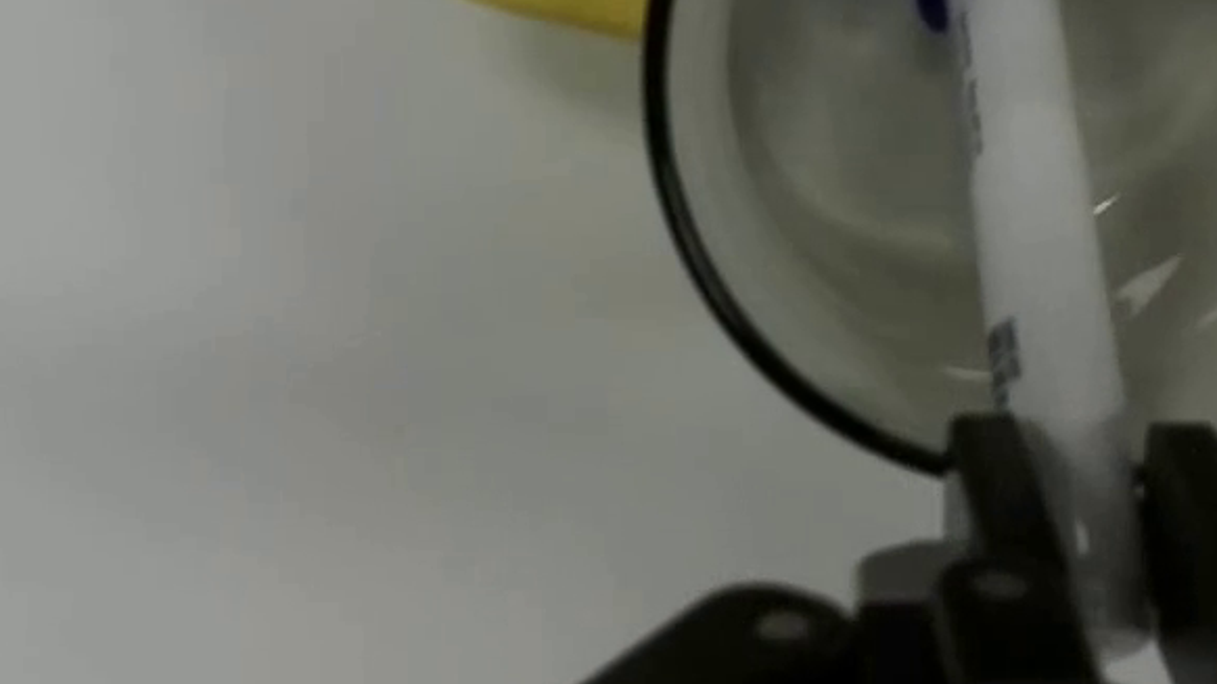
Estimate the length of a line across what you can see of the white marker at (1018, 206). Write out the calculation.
True span ≈ 1.5 cm
Edges: (970, 214), (1092, 194)
Apparent span = √((1092 − 970)² + (214 − 194)²) = 124 px
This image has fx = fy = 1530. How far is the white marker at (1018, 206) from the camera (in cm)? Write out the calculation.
Depth = focal length × true span ÷ apparent span = 1530 × 1.5 ÷ 124 = 18.5 cm
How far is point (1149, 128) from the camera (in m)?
0.25
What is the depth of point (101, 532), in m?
0.27
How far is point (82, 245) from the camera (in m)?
0.26
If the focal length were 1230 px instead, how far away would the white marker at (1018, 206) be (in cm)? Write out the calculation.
Depth = focal length × true span ÷ apparent span = 1230 × 1.5 ÷ 124 = 14.9 cm
